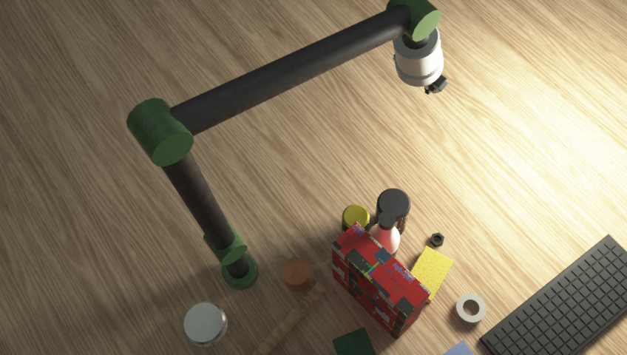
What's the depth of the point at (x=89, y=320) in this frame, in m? 1.202 m
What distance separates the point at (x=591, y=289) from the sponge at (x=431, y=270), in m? 0.315 m
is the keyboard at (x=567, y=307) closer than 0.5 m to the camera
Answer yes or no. no
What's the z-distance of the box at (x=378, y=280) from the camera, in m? 1.003 m
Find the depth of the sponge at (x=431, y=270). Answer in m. 1.188 m
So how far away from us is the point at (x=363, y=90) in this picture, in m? 1.417 m
